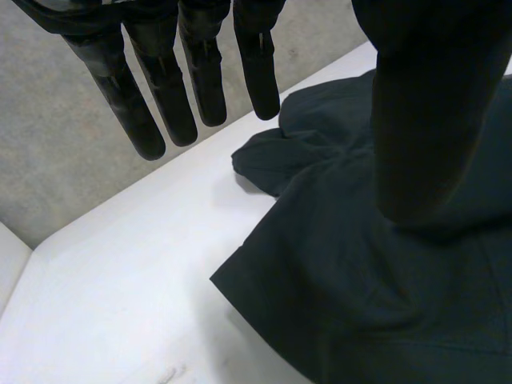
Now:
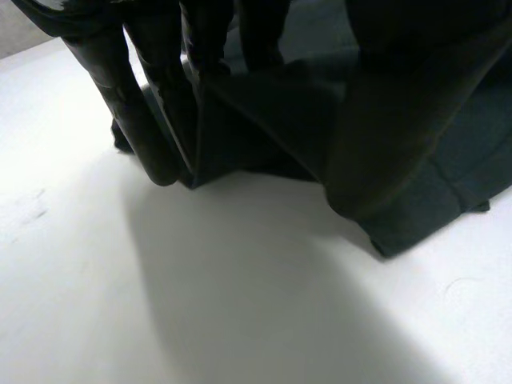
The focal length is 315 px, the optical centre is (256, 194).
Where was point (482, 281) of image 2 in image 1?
out of view
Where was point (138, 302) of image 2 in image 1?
out of view
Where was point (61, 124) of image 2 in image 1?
[201, 269]
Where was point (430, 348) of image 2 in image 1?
out of view
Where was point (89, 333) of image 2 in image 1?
out of view
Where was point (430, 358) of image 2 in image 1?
out of view
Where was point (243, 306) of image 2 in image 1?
out of view
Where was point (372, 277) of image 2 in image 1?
out of view
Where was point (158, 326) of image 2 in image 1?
out of view
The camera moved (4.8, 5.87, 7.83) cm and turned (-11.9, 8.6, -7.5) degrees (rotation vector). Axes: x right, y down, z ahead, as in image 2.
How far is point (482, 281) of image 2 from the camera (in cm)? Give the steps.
Match in image 1: out of view, so can't triangulate
Estimated depth ≈ 9.9 cm
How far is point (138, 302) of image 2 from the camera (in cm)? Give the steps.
Match in image 1: out of view, so can't triangulate
Estimated depth ≈ 12.1 cm
